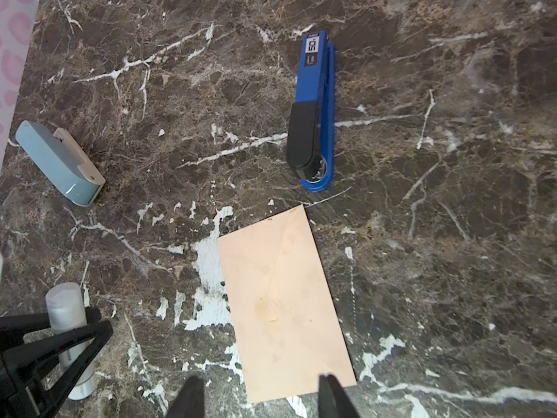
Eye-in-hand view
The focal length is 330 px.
Kindly provide the distance between the blue stapler at (312, 123) and the white glue stick at (65, 314). Use mm. Answer in JSON.
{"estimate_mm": 259}

Kindly provide the distance between the point at (23, 362) and the grey-blue case at (60, 163). Use mm. Answer in JSON.
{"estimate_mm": 273}

Kindly provide the distance between the point at (82, 113) and the point at (526, 151). Use mm. Answer in JSON.
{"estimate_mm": 570}

Kindly provide the distance between the point at (512, 77) and the point at (462, 328). Use mm. Answer in JSON.
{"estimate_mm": 205}

